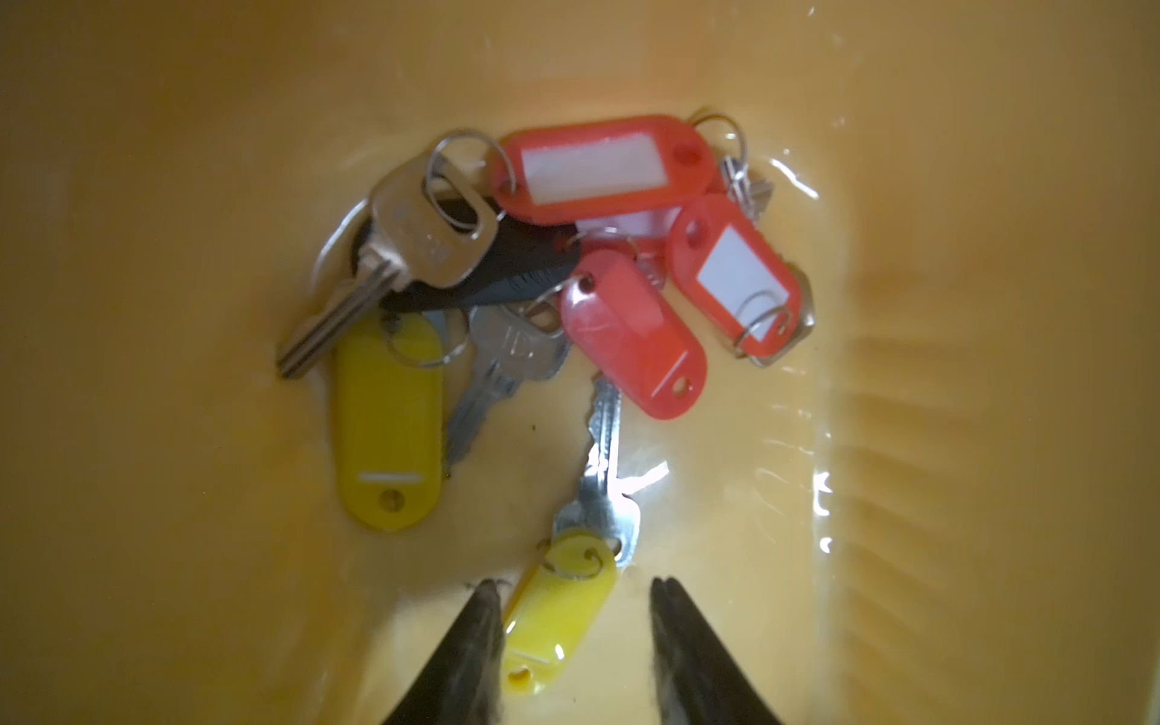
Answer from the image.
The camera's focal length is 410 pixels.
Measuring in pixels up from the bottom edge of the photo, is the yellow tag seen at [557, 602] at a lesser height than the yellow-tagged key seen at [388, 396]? yes
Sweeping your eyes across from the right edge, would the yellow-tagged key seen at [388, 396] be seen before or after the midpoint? after
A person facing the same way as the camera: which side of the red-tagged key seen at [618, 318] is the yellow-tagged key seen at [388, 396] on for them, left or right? left
